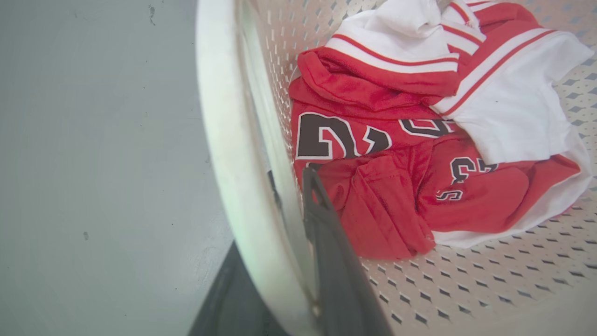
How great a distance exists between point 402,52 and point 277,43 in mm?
105

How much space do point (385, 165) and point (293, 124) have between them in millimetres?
89

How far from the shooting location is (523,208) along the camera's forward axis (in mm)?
188

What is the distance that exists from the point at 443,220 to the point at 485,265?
1.76 inches

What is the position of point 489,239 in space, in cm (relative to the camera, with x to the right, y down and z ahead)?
(15.8, 6.7, 18.4)

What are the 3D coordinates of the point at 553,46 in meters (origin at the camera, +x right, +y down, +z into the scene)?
(0.212, -0.093, 0.178)

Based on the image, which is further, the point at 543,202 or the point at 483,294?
the point at 543,202

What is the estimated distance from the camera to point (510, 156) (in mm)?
181

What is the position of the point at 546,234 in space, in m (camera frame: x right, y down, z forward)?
(0.198, 0.061, 0.173)

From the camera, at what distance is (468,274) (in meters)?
0.15

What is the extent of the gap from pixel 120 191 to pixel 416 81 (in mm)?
290

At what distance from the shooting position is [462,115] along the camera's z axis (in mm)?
189

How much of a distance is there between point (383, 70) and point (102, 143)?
276 mm

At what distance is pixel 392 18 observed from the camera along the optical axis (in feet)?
0.60

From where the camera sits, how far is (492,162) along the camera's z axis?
17.6 centimetres

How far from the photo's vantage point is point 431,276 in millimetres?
153

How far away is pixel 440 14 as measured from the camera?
191mm

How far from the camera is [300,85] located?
0.688ft

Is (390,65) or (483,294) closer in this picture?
(483,294)

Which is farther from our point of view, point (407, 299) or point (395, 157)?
point (395, 157)

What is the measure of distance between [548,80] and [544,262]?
158 mm
